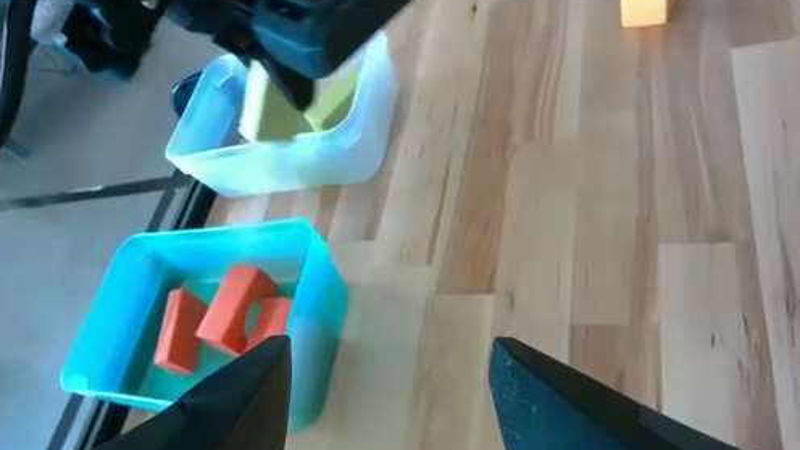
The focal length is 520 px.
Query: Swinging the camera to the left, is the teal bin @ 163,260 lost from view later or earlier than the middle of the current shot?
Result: Later.
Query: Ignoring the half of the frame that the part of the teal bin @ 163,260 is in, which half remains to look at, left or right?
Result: Right.
